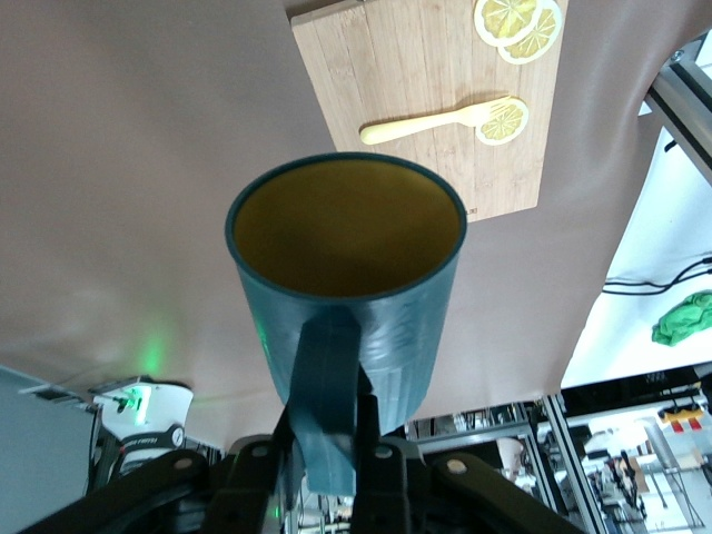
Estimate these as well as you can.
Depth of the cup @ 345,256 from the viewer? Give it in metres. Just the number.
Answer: 0.205
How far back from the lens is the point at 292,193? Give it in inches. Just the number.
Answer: 6.9
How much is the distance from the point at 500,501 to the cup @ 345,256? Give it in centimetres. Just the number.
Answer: 12.9
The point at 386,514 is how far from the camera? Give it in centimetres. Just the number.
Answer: 8.6
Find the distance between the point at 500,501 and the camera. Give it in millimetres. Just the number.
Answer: 96
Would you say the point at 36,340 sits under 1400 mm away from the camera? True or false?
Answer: True.
